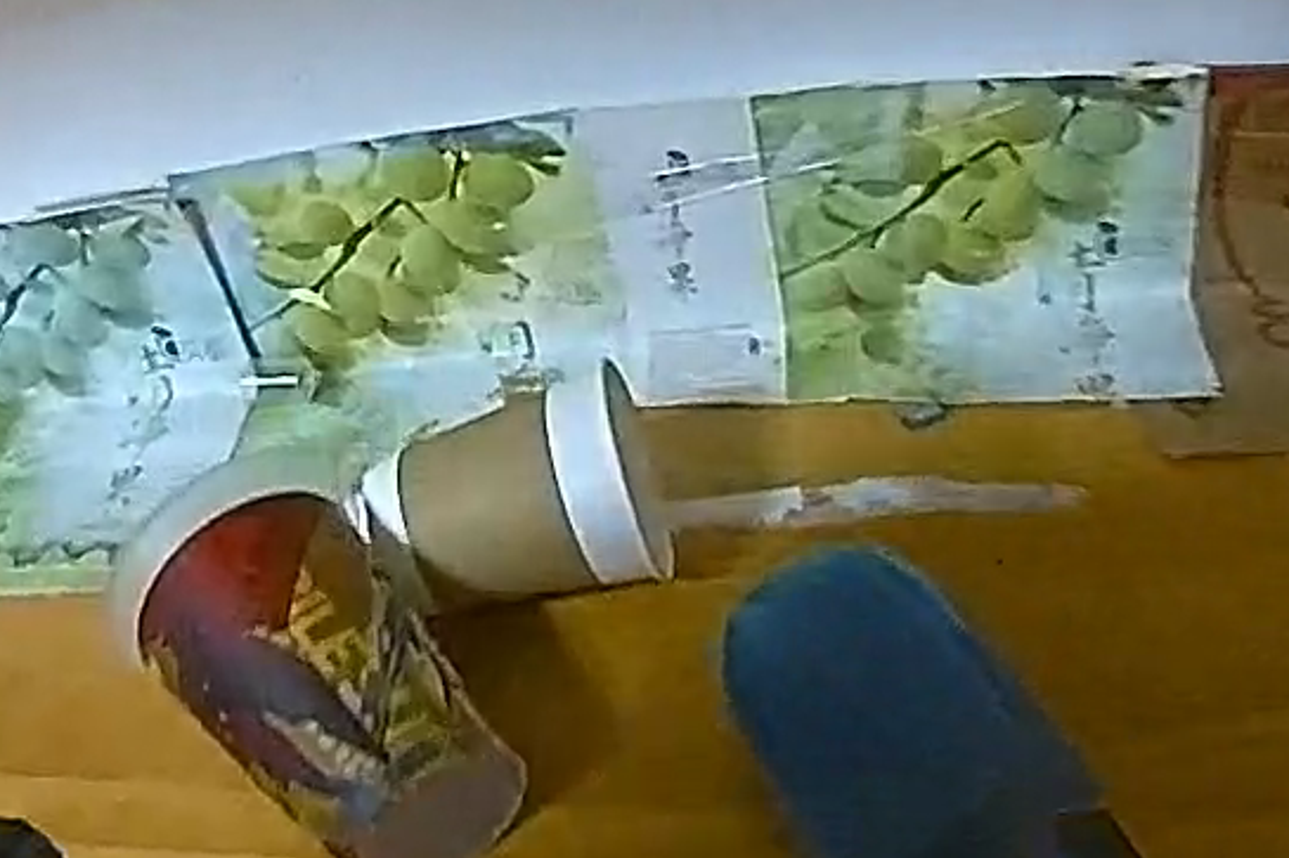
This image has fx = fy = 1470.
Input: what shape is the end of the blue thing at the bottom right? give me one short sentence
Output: its end is rounded.
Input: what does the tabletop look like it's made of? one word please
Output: wood
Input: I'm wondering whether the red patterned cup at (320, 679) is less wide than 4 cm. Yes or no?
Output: No.
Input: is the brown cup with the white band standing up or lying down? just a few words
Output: lying on its side
